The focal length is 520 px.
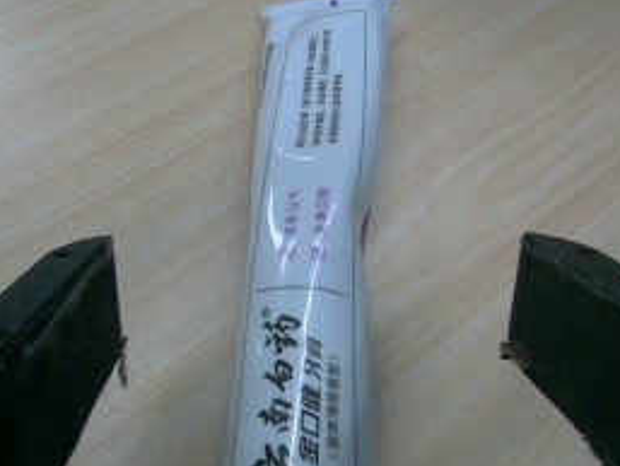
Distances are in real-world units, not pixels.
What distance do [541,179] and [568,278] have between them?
92 millimetres

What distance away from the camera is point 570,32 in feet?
0.669

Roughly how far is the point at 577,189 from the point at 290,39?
0.099 meters

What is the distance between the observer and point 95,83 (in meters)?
0.168

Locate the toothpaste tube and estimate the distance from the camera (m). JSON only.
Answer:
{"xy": [312, 274], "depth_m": 0.109}

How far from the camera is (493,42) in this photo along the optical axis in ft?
0.645

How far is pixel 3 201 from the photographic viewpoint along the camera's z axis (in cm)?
14.1

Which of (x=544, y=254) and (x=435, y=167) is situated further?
(x=435, y=167)

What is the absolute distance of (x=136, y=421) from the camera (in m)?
0.116

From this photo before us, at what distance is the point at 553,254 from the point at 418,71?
11.6 centimetres

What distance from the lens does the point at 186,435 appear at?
4.57 inches

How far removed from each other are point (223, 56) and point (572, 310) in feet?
0.466

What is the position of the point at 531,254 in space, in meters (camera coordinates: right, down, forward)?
(0.036, 0.004, 0.089)

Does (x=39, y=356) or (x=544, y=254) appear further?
(x=544, y=254)

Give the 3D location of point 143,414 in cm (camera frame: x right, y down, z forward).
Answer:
(-3.8, 4.1, 11.7)

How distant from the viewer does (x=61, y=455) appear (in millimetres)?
70

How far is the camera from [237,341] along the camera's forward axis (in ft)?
0.351

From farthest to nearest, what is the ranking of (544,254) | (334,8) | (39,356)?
(334,8), (544,254), (39,356)
